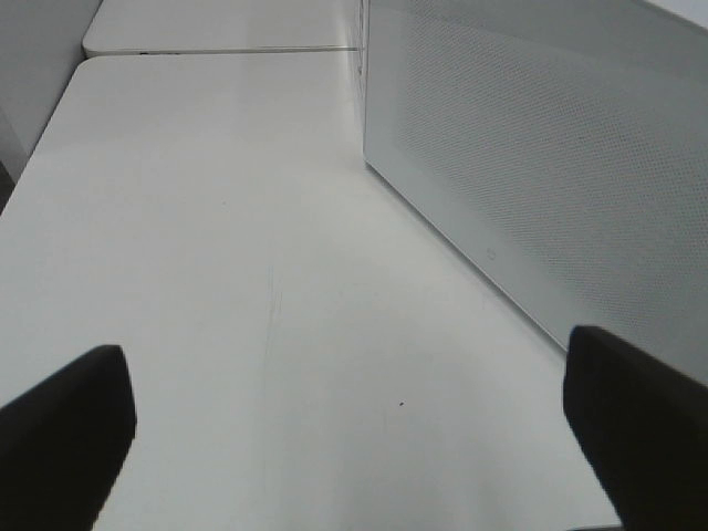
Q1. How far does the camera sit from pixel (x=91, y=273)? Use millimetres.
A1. 463 millimetres

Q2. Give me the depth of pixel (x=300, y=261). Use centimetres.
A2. 47.0 centimetres

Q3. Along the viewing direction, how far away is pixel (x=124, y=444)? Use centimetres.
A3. 11.6 centimetres

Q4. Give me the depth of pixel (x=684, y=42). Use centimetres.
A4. 23.5 centimetres

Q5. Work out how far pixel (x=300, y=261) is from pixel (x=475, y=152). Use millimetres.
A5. 176 millimetres

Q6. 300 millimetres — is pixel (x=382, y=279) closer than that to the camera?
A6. No

